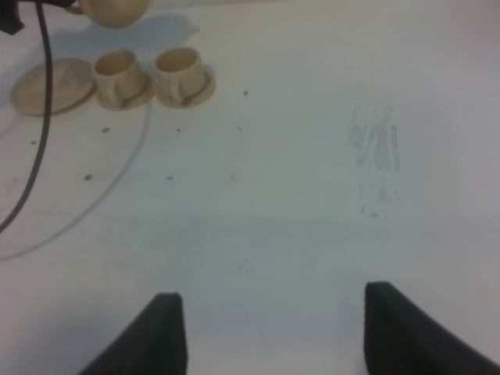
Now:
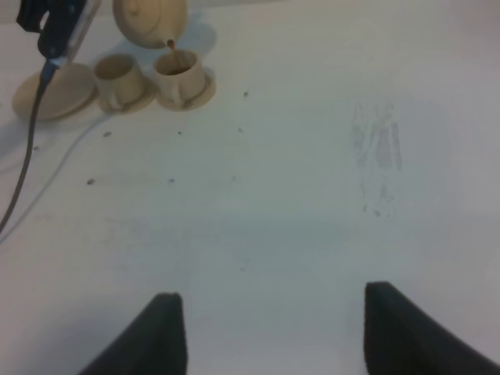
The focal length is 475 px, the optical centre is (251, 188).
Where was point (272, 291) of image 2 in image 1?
[269, 290]
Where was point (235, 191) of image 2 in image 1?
[233, 190]
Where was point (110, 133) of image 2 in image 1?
[109, 129]
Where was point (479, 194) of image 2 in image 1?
[477, 197]
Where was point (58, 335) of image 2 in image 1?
[54, 331]
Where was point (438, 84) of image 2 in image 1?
[438, 87]
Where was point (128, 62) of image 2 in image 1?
[128, 58]
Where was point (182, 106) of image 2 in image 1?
[181, 103]
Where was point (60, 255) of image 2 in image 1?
[56, 250]
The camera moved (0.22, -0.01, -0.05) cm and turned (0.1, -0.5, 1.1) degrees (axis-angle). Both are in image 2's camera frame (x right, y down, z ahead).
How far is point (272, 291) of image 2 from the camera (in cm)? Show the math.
Match in image 1: (269, 290)
Lens distortion: small
Without the rotation = (269, 290) rotated by (-0.1, 0.5, -1.1) degrees = (275, 291)
Shift in x = 275 - 272 = 3 px, too small to triangulate
Estimated depth ≈ 37.6 cm
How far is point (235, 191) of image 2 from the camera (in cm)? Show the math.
Match in image 1: (233, 190)
Lens distortion: small
Without the rotation = (233, 190) rotated by (-0.1, 0.5, -1.1) degrees = (237, 191)
Shift in x = 237 - 235 = 2 px, too small to triangulate
Estimated depth ≈ 44.8 cm
